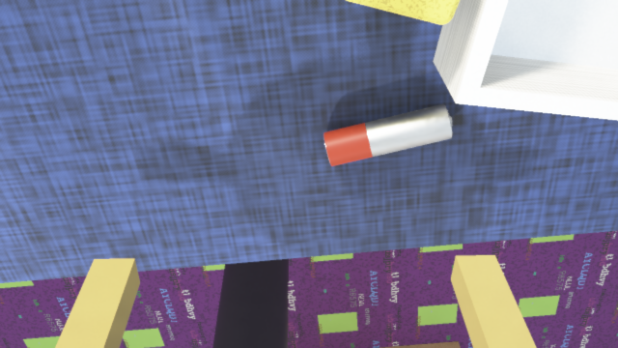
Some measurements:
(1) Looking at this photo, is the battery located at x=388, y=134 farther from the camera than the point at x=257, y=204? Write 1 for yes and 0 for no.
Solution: 0
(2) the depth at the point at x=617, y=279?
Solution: 1503 mm
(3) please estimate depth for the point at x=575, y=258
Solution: 1455 mm
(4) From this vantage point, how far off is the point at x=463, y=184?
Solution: 247 mm
